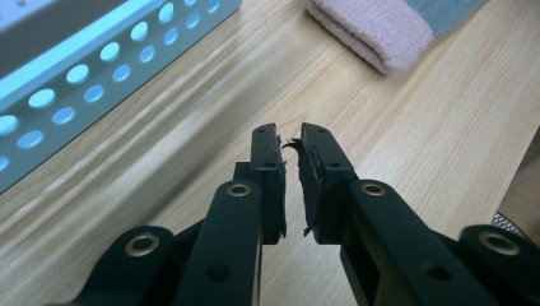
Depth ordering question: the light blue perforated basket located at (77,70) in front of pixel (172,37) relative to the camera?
Yes.
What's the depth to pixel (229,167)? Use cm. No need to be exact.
14 centimetres.
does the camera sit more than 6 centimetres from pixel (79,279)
Yes.
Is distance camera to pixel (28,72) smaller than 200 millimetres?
Yes.
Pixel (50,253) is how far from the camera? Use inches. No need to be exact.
5 inches.
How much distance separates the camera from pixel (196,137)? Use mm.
145 millimetres.
